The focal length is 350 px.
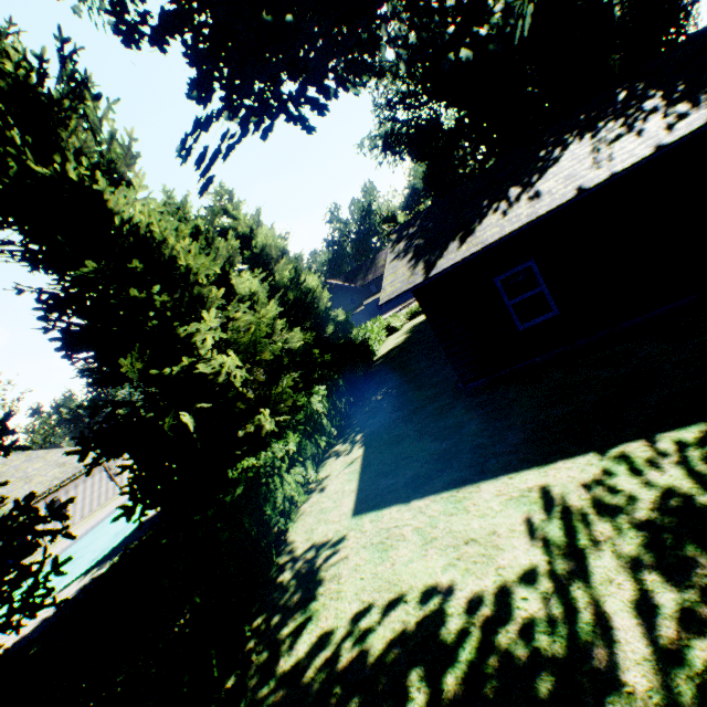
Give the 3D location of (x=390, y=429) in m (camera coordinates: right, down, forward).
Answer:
(1.16, 2.38, 11.10)

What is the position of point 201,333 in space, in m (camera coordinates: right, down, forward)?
(-4.47, -0.60, 10.41)

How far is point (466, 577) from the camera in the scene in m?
4.71

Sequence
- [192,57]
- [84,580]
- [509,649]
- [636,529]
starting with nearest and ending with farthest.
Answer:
[509,649] < [636,529] < [192,57] < [84,580]

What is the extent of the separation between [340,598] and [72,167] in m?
12.3

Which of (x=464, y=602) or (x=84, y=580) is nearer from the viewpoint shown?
(x=464, y=602)

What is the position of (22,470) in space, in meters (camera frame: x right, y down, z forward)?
(-27.35, 9.63, 29.22)

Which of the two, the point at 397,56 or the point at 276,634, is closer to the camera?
the point at 276,634

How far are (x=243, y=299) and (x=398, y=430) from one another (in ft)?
28.3

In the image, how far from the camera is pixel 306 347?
15.6m

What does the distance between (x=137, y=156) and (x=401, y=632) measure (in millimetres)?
13691

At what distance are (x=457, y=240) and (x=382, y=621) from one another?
27.5ft

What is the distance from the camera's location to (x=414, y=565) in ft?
17.7

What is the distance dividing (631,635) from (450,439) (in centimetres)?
526

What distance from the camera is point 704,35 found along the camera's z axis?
32.0 feet

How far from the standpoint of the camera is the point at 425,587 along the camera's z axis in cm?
491

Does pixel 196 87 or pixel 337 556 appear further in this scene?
pixel 196 87

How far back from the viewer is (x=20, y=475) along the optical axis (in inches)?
1125

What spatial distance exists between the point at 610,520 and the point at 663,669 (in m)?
1.68

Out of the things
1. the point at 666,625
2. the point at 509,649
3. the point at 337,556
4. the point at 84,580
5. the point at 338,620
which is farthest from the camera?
the point at 84,580

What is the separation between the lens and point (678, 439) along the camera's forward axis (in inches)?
195

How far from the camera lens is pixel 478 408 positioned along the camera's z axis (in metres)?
9.17

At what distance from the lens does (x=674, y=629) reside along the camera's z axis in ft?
10.2
